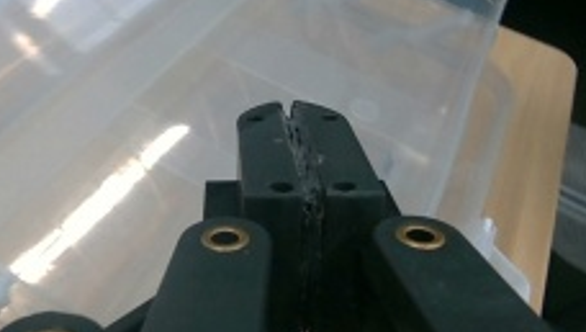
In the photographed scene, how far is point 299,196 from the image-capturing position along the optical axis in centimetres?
8.4

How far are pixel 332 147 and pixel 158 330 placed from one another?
5.1 cm

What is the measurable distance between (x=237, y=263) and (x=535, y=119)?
1.634ft

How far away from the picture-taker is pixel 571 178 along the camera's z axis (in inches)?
59.07

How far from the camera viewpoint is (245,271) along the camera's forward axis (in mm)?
71

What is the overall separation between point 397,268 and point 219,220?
0.085 feet

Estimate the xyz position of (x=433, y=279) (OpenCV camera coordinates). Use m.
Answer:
(0.017, 0.014, 0.072)

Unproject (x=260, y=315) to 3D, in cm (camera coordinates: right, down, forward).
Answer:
(-0.4, 1.7, 6.3)

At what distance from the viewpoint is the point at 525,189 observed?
1.481 ft

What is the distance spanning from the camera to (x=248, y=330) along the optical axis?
61 millimetres

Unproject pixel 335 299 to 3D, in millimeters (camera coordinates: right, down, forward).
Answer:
(7, 21, 89)

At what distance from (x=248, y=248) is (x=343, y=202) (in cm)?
1.8

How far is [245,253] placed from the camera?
0.074 metres

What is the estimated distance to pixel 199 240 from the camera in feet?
0.250

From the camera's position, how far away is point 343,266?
0.288 feet

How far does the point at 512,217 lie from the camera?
1.400 ft
